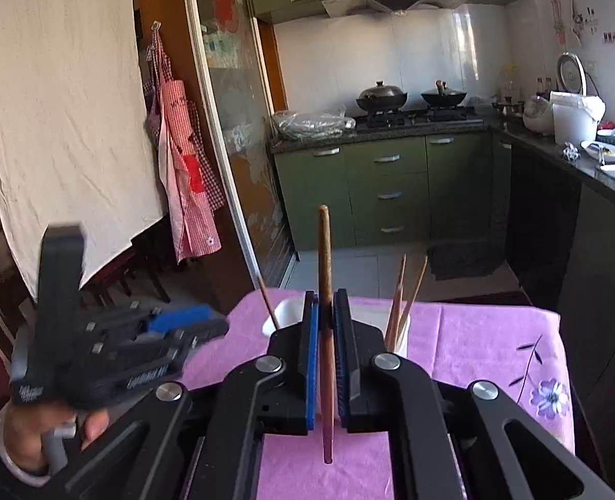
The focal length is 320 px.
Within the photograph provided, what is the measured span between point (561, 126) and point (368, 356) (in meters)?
1.381

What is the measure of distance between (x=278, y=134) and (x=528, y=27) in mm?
1849

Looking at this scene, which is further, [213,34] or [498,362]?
[213,34]

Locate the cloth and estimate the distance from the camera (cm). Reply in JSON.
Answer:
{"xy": [477, 350], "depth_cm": 40.6}

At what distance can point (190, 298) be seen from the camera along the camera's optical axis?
1966 mm

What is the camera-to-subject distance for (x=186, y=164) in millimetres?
1207

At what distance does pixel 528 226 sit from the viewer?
1198mm

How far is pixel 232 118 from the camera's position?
1370mm

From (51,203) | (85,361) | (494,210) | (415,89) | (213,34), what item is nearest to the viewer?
(85,361)

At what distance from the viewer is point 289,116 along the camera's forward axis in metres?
1.741

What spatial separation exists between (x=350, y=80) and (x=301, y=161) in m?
0.752

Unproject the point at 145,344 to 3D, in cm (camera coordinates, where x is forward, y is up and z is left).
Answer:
(18.8, -6.6, 10.9)

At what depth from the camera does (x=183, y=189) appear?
49.28 inches

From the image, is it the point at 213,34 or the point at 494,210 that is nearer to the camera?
the point at 213,34

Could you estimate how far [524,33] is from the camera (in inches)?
53.28

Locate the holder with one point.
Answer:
(286, 312)

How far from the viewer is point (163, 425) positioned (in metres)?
0.059

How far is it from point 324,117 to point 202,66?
870 mm

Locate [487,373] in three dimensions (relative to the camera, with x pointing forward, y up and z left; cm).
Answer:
(36.5, -17.7, -24.5)
